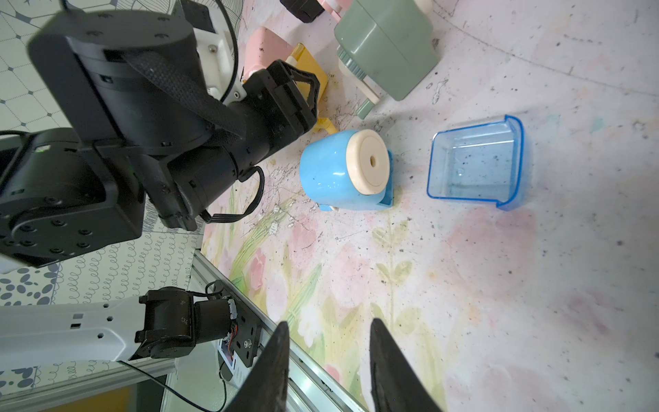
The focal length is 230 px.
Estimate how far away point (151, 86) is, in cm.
12.1
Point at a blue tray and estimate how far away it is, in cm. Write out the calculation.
Location: (477, 164)
Edges: (475, 201), (484, 123)
Size in the image = √((484 − 475)² + (201 − 123)²) = 79 px
Real size ≈ 5.9 cm
Depth = focal length × real size ÷ size in the image = 230 × 5.9 ÷ 79 = 17.2 cm
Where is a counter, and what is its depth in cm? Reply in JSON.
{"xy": [498, 285], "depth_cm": 16.4}
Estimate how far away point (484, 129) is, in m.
0.183
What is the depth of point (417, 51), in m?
0.199
